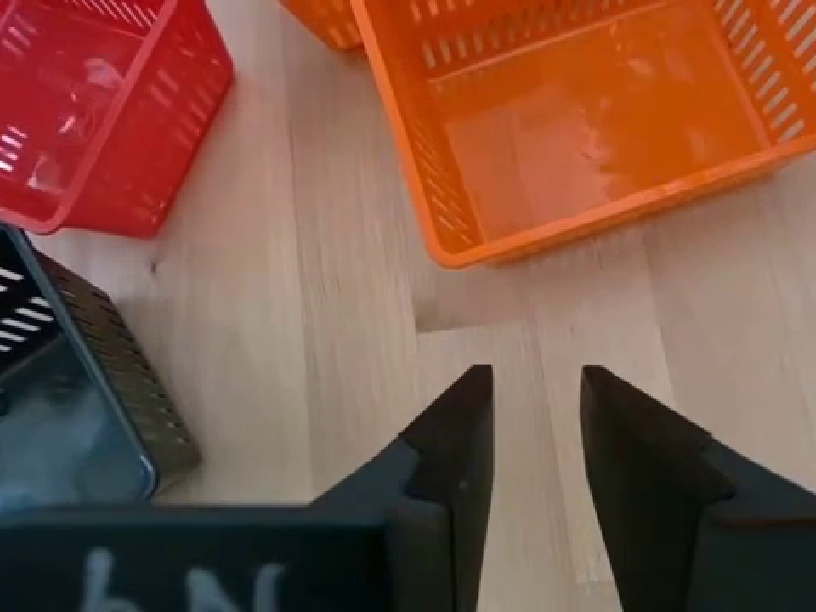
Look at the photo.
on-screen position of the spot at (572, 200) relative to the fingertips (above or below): Above
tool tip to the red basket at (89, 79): 26.4 centimetres
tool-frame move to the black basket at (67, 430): Left 18.2 centimetres / down 6.9 centimetres / forward 9.3 centimetres
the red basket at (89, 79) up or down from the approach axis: Up
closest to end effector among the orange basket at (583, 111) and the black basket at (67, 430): The orange basket
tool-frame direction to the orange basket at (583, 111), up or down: Up
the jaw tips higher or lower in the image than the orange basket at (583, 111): Lower
